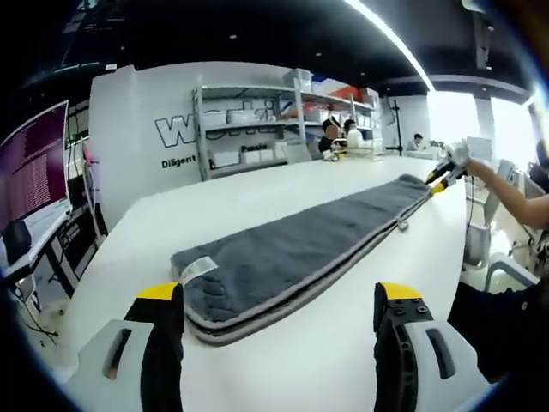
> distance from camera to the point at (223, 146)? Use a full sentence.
The point at (223, 146) appears at a camera distance of 105.1 in.
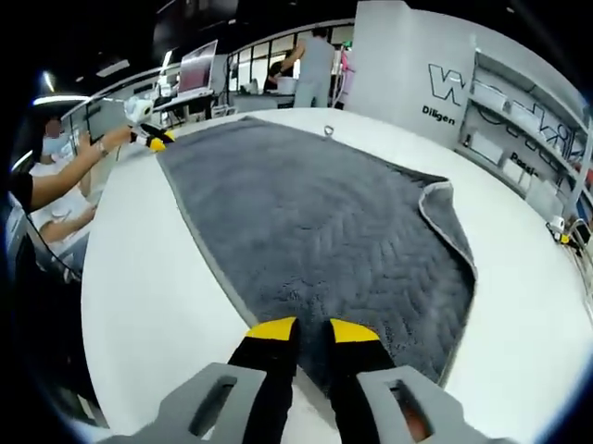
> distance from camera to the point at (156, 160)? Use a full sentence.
The point at (156, 160) appears at a camera distance of 13.0 in.
